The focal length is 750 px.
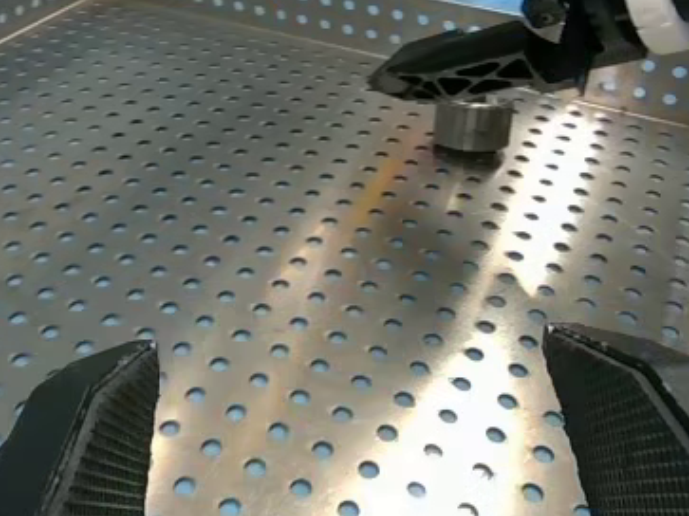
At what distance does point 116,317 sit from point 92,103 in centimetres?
15.3

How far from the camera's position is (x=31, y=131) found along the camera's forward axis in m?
0.342

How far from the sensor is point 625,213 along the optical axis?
0.323 meters

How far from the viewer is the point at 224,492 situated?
211mm

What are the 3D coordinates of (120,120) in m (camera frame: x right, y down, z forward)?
(-0.109, -0.067, 0.357)

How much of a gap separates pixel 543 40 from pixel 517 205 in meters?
0.081

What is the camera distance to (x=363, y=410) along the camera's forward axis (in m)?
0.235

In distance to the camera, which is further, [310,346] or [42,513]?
[310,346]

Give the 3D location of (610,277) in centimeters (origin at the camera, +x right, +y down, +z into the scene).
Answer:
(10.0, 0.8, 29.2)

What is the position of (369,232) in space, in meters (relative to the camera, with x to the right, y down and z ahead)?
(0.009, -0.010, 0.304)

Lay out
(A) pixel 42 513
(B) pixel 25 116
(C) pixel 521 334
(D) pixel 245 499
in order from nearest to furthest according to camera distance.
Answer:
(A) pixel 42 513 → (D) pixel 245 499 → (C) pixel 521 334 → (B) pixel 25 116

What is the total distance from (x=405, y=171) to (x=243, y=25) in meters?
0.173

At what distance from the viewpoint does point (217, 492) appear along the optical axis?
211 mm

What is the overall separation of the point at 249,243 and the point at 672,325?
15.8cm

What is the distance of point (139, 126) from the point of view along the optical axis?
0.354 metres

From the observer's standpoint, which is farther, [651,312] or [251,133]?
[251,133]

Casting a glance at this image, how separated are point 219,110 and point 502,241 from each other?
156mm

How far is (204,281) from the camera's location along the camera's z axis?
10.80 inches

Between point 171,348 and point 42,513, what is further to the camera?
point 171,348

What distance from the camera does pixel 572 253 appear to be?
30.1 centimetres

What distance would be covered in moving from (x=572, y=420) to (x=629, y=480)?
2.0 centimetres

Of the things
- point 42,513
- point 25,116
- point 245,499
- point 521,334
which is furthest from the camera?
point 25,116

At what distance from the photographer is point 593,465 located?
9.6 cm
